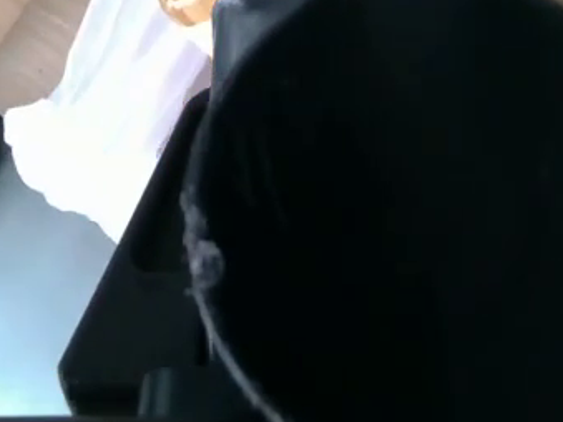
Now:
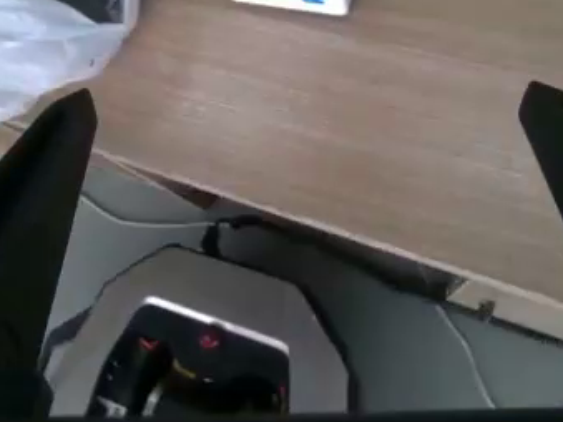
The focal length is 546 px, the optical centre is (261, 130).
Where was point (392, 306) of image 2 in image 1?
out of view
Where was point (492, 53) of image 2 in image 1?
out of view
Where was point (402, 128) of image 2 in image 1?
out of view
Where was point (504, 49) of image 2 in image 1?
out of view
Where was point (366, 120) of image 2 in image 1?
out of view
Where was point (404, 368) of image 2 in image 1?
out of view
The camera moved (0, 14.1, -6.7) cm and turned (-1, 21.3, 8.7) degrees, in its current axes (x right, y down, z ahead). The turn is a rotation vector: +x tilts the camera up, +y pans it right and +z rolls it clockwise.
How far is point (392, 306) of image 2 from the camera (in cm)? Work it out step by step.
Match in image 1: out of view, so can't triangulate
Depth by eye ~ 108.1 cm
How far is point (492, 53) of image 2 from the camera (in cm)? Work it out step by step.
Match in image 1: out of view, so can't triangulate
Depth by eye ~ 36.4 cm
